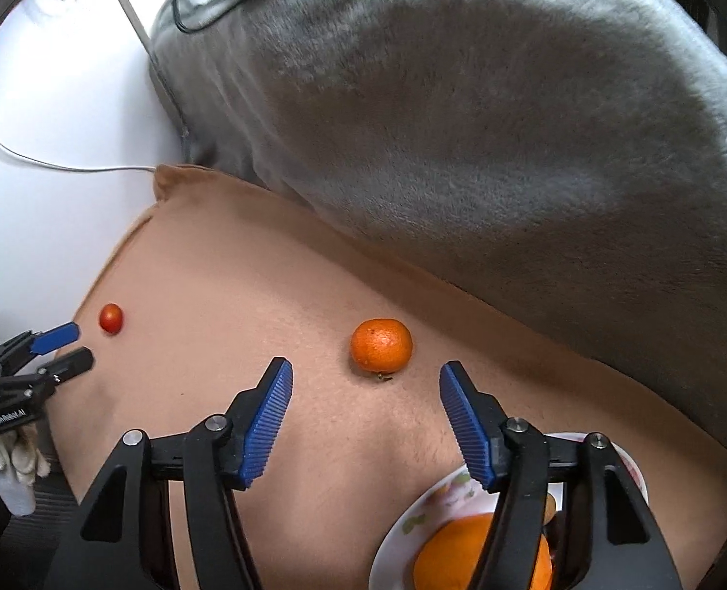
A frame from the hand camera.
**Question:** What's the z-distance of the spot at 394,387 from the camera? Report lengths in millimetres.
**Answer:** Roughly 181 millimetres.

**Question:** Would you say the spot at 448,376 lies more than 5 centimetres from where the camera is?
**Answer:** yes

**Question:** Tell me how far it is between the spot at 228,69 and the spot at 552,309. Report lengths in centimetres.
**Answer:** About 23.2 centimetres.

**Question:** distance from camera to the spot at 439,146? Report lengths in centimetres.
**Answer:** Estimated at 10.4 centimetres.

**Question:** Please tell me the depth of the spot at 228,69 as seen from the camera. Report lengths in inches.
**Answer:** I'd estimate 5.3 inches.

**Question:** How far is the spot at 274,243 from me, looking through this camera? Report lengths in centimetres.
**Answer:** About 24.3 centimetres.

